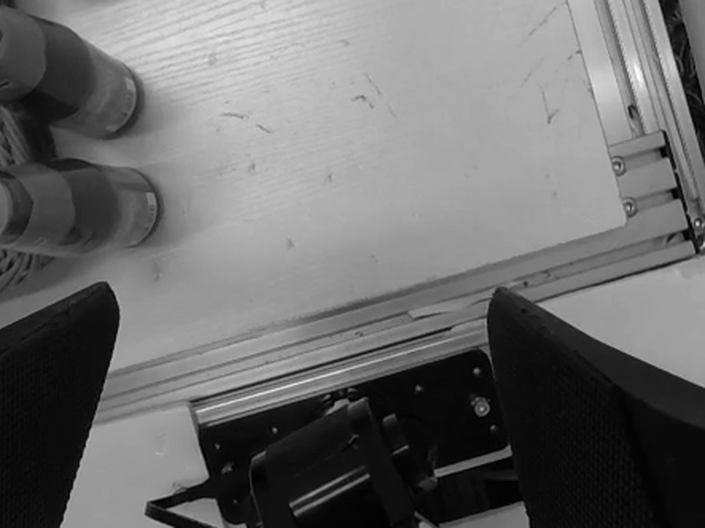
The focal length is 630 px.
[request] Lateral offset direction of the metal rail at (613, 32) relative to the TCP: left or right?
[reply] right
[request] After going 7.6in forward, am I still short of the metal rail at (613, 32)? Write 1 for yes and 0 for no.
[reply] 1
